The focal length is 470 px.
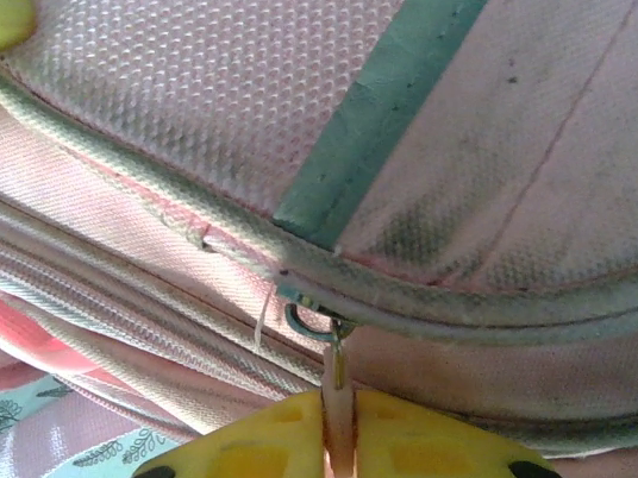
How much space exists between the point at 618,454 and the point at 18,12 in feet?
0.47

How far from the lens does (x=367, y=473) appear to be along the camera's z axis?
0.06 meters

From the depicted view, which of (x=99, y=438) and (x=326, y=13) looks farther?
(x=99, y=438)

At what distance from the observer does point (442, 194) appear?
0.258 feet

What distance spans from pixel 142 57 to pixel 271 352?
0.06m

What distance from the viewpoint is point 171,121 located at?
2.98 inches

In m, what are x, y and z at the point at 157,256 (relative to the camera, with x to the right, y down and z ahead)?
(-0.031, 0.003, 0.091)

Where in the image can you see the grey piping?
(486, 300)

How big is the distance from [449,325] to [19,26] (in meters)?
0.09

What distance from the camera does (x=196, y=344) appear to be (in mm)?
97

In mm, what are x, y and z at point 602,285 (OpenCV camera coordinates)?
(47, 8, 75)

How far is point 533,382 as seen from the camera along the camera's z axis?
8.6 centimetres

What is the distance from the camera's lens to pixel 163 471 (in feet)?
0.21

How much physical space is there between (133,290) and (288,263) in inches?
1.57

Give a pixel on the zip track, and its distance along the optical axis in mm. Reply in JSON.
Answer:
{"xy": [105, 282], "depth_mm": 96}

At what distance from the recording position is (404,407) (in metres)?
0.08

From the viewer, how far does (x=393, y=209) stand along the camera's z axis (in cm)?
7.7
